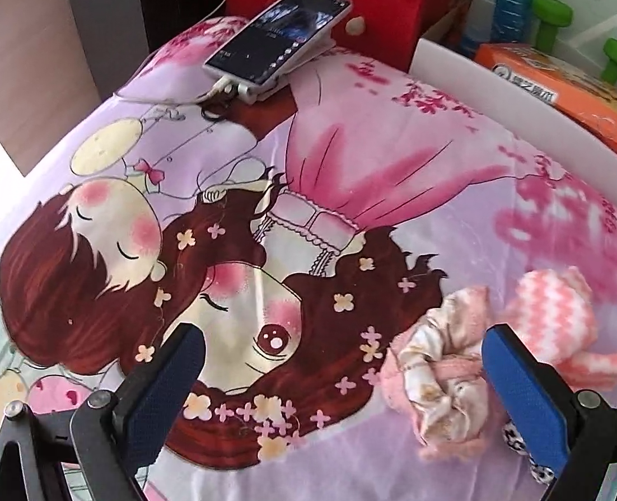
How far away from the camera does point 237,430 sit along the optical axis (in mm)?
169

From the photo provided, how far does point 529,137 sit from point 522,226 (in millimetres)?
142

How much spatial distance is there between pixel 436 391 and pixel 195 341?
0.124 m

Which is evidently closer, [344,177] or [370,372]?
[370,372]

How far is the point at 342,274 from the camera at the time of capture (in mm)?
215

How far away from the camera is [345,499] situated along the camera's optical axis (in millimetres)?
152

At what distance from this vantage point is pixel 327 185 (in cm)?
24.8

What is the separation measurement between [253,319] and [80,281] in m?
0.125

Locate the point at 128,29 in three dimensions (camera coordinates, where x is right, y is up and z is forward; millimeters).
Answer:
(-290, 332, 399)

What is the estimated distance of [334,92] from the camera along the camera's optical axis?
29.8 centimetres

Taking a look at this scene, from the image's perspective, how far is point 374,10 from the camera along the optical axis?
1.058 ft

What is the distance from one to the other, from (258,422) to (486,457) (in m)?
0.138

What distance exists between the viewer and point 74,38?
51.5 cm

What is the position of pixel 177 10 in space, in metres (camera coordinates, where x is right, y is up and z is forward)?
(-0.204, 0.348, 0.391)

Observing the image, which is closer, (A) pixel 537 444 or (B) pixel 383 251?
(A) pixel 537 444

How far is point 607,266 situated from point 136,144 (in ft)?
1.373

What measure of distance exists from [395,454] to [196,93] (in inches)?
12.20

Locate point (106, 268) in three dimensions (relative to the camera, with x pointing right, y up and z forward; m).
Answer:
(-0.137, -0.014, 0.204)

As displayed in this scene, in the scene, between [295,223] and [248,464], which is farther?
[295,223]

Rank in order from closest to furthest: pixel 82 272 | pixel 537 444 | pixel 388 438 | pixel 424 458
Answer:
pixel 537 444
pixel 424 458
pixel 388 438
pixel 82 272

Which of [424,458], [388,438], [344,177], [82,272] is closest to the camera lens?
[424,458]

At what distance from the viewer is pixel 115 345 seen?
18.4 centimetres

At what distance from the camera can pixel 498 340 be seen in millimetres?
96
